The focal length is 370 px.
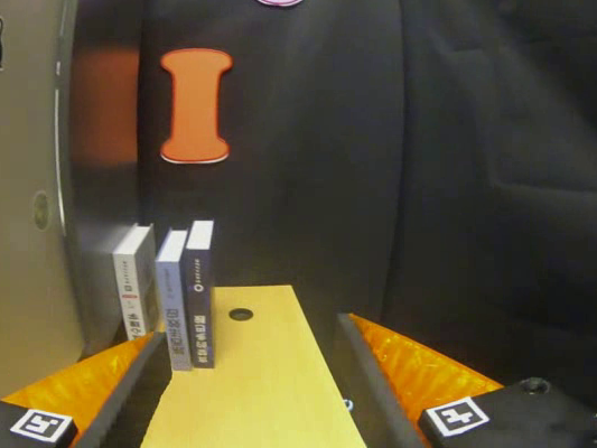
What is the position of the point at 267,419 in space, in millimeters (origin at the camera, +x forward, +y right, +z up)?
(490, -35, -352)

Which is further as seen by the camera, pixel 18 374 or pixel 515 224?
pixel 515 224

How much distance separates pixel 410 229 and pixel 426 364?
89.9 cm

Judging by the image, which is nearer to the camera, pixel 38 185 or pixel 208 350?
pixel 38 185

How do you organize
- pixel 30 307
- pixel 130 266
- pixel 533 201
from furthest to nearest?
pixel 533 201
pixel 130 266
pixel 30 307

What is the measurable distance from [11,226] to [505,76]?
93.1 cm

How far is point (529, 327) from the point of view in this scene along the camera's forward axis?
27.08 inches

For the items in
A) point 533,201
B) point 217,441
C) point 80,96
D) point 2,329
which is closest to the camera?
point 2,329

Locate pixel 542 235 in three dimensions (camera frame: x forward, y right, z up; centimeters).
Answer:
(65.9, 54.0, -5.0)

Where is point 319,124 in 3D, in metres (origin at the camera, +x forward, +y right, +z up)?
(0.878, 0.059, 0.281)

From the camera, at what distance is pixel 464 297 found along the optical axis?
2.778ft

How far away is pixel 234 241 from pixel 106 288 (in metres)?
0.467

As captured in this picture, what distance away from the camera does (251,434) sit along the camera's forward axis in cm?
45.3

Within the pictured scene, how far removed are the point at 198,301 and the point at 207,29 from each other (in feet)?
2.323

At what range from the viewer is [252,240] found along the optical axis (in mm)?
937

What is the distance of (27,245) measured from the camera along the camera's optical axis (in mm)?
277

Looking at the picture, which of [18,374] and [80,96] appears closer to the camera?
[18,374]

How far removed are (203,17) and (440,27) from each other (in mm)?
622

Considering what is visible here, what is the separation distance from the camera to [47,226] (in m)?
0.323

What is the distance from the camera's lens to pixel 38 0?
0.216 metres

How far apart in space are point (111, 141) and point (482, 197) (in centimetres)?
79.2

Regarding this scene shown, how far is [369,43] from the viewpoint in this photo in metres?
0.834

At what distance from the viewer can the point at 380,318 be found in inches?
43.51
